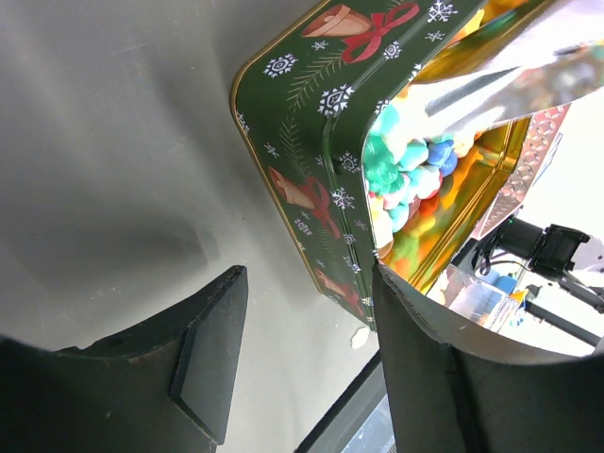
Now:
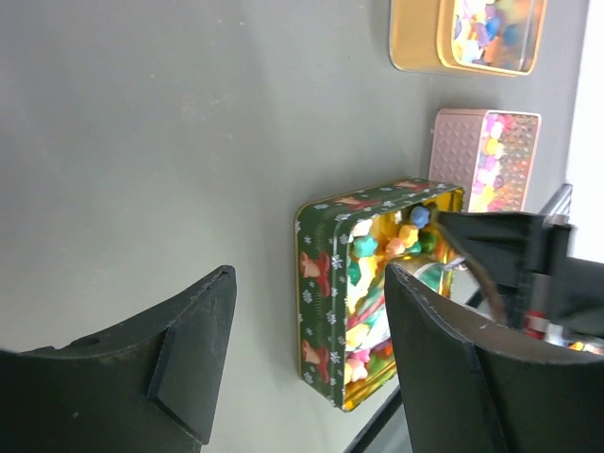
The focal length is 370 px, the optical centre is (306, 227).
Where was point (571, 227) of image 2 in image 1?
out of view
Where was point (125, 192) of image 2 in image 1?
out of view
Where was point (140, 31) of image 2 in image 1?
out of view
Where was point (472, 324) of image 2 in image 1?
on the gripper
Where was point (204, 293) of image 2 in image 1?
on the gripper
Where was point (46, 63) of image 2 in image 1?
out of view
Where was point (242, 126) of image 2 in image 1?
out of view
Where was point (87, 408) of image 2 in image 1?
on the gripper
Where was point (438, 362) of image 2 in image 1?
on the gripper
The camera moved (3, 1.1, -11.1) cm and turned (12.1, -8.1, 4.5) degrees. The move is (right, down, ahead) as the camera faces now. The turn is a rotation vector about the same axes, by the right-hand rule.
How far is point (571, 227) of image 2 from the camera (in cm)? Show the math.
Match in image 1: out of view, so can't triangulate
Depth by eye ≈ 25.9 cm
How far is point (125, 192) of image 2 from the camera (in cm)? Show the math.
Match in image 1: out of view, so can't triangulate
Depth by eye ≈ 19.4 cm
